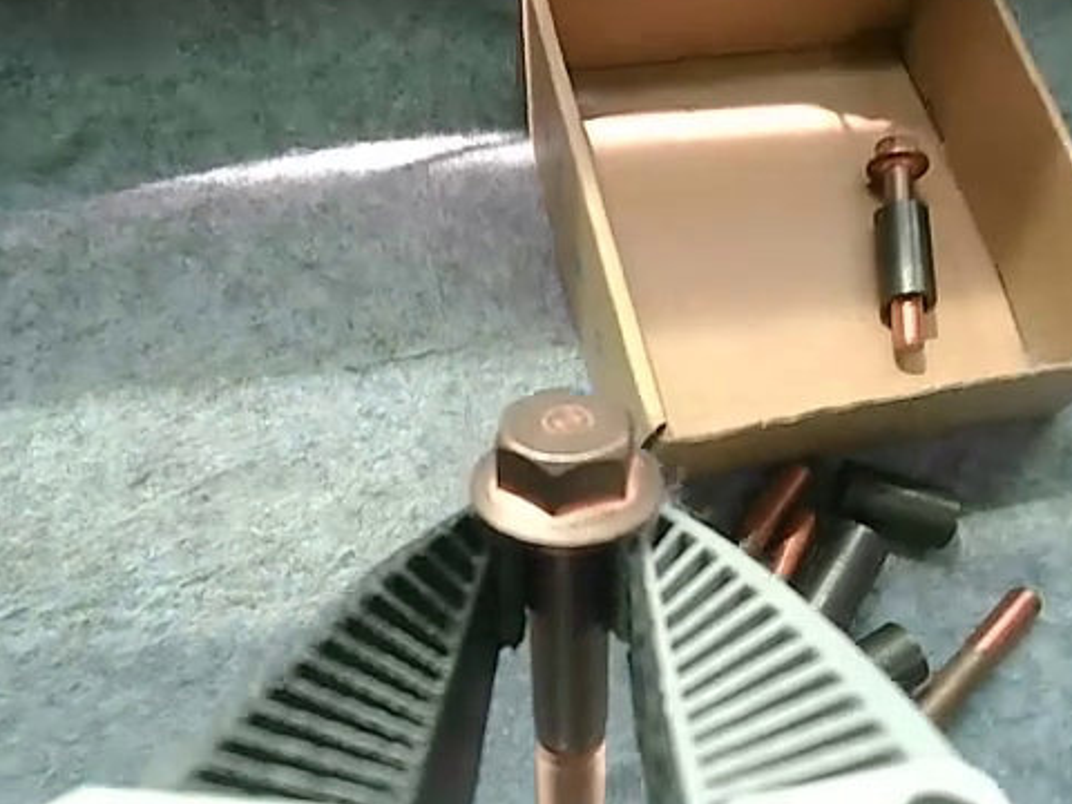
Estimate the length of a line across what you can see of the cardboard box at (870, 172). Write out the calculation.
True size ≈ 15.7 cm
Opposite edges: (554, 228), (1069, 138)
Size in pixels = √((1069 − 554)² + (228 − 138)²) = 523 px
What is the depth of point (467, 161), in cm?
33.4
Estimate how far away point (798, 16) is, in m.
0.354
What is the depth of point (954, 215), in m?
0.351
